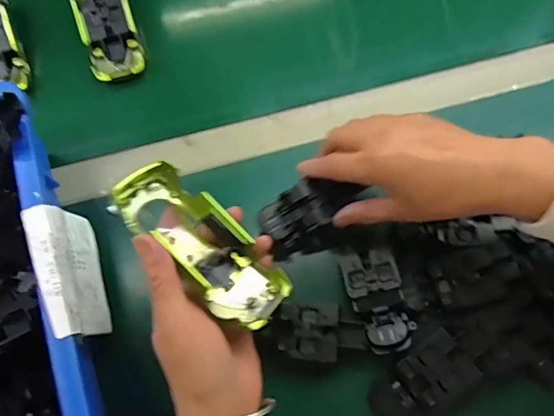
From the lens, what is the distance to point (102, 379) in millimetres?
352

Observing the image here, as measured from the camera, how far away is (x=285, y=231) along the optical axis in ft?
1.21

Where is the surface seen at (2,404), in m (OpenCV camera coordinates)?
(-0.184, 0.131, 0.300)

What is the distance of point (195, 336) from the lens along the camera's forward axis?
27.0 centimetres

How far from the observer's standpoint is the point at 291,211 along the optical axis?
376 millimetres

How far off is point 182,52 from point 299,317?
31.8 cm

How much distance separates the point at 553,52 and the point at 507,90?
7.1 cm

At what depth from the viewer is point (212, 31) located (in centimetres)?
49.5

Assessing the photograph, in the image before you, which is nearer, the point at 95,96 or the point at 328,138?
the point at 328,138

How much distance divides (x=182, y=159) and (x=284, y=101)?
127 mm

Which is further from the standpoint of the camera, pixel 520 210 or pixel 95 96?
pixel 95 96

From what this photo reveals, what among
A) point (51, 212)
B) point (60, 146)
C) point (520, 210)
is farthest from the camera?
point (60, 146)

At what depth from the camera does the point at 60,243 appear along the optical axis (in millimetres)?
335

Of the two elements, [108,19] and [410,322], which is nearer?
[410,322]

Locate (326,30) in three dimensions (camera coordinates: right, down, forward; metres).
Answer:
(0.056, -0.198, 0.497)

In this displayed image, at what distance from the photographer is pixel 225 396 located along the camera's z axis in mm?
270

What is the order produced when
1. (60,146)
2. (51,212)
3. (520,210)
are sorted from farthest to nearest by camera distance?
1. (60,146)
2. (51,212)
3. (520,210)

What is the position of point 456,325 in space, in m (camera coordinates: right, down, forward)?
(0.141, 0.092, 0.350)

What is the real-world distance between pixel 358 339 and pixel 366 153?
0.15 meters

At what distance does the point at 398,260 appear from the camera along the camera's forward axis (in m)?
0.38

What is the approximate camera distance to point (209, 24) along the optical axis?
49.8 centimetres

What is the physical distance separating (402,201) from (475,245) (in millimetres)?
97

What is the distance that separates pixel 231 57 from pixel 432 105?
22.1 cm
